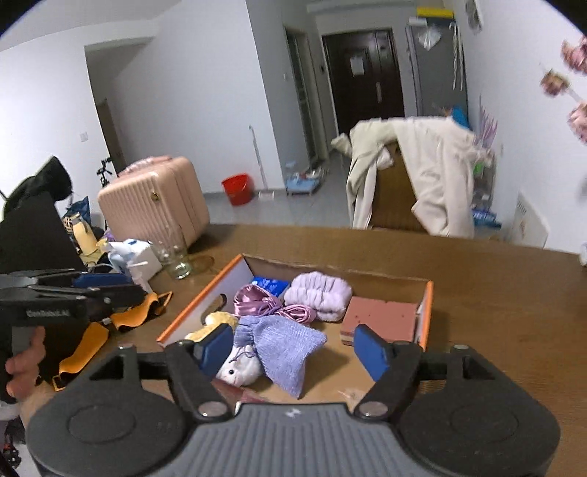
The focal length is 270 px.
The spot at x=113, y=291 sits 0.2 m from the camera.
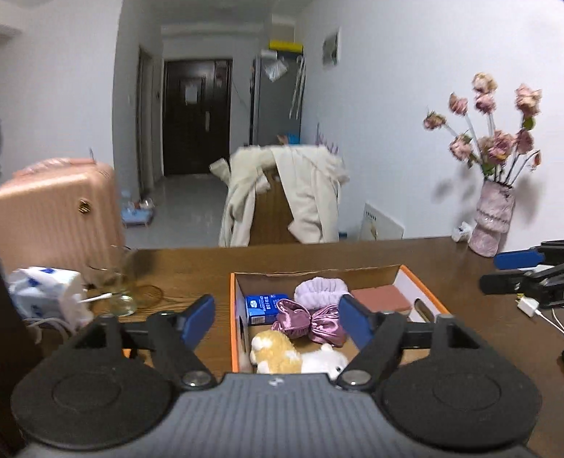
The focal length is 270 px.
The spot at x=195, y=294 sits 0.5 m from the camera.
